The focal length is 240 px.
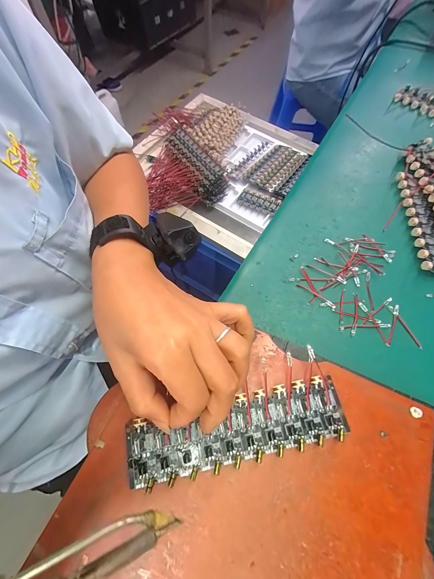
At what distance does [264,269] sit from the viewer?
0.948 ft

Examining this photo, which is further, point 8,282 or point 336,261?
point 336,261

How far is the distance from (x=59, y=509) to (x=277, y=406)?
16.3cm

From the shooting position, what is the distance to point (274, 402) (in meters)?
0.19

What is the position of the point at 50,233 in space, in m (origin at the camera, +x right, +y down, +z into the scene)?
(-0.130, -0.044, 0.189)

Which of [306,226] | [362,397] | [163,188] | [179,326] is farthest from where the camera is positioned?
[163,188]

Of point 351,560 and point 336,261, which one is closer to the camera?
point 351,560

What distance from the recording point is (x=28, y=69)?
0.18 metres

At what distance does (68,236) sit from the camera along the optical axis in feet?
0.66

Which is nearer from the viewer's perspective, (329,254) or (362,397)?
(362,397)

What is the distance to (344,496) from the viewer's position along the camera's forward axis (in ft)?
0.56

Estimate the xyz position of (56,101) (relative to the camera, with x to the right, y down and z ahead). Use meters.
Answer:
(-0.133, -0.155, 0.201)

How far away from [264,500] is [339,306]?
0.623 ft

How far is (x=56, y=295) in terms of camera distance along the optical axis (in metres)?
0.21

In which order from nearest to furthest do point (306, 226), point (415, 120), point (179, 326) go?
point (179, 326) → point (306, 226) → point (415, 120)

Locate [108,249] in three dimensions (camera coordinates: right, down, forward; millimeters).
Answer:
(-88, -32, 197)

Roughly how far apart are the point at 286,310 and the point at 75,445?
12.05 inches

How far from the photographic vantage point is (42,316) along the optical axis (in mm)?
201

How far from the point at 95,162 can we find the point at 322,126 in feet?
3.33

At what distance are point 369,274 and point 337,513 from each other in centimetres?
22.6

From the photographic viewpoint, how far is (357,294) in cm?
27.2

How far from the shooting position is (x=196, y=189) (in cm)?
54.4

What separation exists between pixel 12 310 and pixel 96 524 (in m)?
0.16
